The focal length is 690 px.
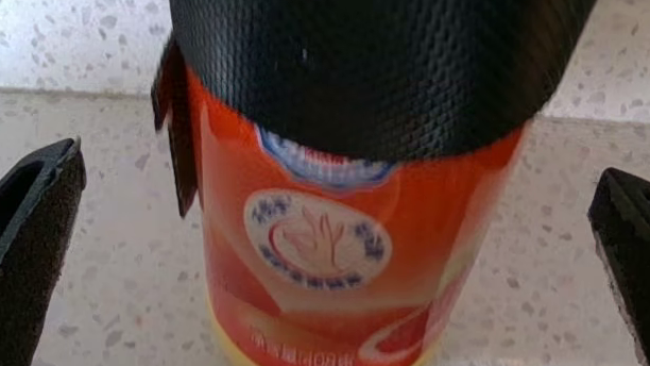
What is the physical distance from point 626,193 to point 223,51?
6.9 cm

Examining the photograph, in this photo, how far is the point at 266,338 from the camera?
5.05 inches

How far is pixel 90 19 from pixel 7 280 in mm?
131

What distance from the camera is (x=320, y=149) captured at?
85 millimetres

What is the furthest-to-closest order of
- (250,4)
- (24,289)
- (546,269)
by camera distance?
(546,269) → (24,289) → (250,4)

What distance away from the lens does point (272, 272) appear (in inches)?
4.34

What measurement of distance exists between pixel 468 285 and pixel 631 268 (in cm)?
8.2

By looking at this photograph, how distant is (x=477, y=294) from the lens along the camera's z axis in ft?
0.614

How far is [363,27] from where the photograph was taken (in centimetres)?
7.2

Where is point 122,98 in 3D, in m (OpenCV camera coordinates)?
(-0.067, -0.028, 0.223)

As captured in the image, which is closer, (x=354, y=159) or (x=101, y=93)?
(x=354, y=159)

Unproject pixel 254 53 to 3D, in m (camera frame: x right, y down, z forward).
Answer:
(-0.008, -0.015, 0.078)

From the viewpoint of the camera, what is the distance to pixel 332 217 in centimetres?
9.6

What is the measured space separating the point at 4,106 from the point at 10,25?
2.7cm

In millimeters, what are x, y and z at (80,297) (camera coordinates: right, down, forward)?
(-62, 29, 168)

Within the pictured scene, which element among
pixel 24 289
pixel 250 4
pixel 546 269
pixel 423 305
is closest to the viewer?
pixel 250 4

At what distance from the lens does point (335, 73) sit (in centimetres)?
7.7

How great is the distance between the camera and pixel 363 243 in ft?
0.328

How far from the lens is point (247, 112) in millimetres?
85

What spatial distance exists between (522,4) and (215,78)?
0.037 metres

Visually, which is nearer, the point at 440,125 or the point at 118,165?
the point at 440,125

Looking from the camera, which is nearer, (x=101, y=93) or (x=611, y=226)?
(x=611, y=226)

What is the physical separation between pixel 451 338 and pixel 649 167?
0.094 m
